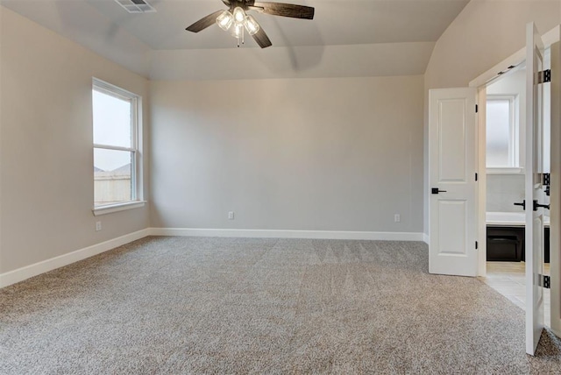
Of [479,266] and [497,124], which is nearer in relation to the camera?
[479,266]

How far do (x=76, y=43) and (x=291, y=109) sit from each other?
10.0ft

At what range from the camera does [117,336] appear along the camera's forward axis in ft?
6.57

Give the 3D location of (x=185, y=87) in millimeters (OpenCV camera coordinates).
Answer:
(-1658, -1750, 5207)

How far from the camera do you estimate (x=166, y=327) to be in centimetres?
212

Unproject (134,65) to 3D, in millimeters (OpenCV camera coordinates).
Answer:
(-2276, -1907, 4656)

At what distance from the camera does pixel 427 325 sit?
7.04ft

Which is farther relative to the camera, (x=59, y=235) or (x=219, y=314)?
(x=59, y=235)

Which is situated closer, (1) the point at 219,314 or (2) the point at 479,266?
(1) the point at 219,314

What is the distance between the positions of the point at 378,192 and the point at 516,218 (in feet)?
6.31

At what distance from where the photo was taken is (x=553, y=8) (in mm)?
2074

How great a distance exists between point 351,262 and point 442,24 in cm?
329

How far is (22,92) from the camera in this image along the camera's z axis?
3066mm

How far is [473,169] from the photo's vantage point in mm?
3180

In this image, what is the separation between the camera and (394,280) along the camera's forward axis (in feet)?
10.1

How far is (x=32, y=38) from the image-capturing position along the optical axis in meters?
3.15

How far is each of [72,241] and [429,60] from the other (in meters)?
5.54

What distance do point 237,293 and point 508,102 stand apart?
17.4ft

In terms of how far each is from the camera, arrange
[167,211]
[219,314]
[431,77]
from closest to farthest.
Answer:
[219,314] < [431,77] < [167,211]

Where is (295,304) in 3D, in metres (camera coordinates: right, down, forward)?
(0.13, 0.98, 2.50)

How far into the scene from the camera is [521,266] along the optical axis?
11.9 ft

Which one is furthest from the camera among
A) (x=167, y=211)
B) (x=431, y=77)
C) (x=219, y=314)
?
(x=167, y=211)

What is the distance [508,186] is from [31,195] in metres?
6.41
